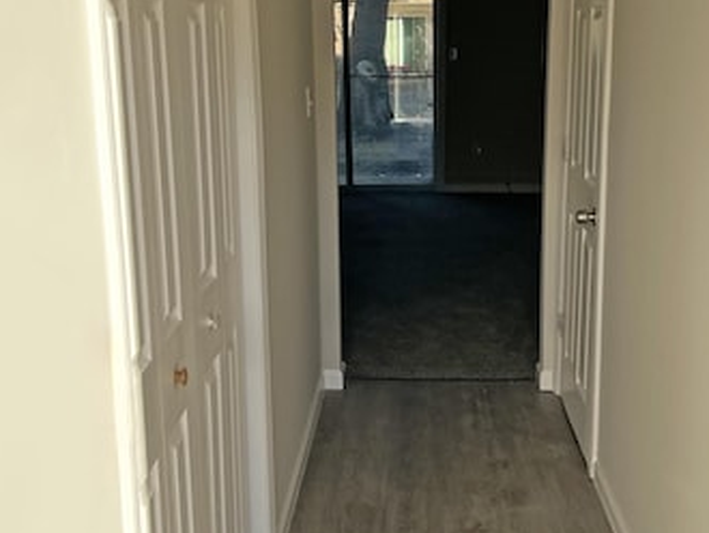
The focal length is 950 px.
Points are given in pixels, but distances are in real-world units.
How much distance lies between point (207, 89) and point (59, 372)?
0.98 meters

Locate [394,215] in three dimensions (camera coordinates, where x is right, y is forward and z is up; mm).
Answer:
(341, 8106, 431)

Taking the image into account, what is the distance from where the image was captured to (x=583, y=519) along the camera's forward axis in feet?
9.97

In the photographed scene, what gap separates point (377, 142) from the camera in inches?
366

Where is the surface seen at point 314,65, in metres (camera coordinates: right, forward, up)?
(-0.16, 3.80, 0.80)

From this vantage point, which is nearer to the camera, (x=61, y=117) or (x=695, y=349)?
(x=61, y=117)

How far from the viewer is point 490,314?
5220 millimetres

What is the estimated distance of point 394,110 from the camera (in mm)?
9135

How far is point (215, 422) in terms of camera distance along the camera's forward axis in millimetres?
2176

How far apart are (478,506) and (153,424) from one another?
1.79m

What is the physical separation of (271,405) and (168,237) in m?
1.07

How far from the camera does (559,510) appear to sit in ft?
10.2

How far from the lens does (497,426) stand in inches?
148

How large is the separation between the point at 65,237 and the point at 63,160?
10cm

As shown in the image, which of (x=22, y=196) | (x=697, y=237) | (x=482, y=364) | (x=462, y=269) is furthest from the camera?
(x=462, y=269)

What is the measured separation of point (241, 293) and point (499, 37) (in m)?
6.67

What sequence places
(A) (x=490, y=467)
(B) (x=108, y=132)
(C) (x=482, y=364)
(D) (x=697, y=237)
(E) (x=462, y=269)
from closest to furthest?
(B) (x=108, y=132) → (D) (x=697, y=237) → (A) (x=490, y=467) → (C) (x=482, y=364) → (E) (x=462, y=269)

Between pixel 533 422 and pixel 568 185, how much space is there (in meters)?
0.96

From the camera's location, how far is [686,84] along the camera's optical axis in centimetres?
219

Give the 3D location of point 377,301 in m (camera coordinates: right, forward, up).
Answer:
(0.13, 5.49, -0.20)

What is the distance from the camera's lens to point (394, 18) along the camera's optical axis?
8.81 meters

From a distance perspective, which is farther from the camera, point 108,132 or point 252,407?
point 252,407

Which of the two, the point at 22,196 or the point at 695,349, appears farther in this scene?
the point at 695,349
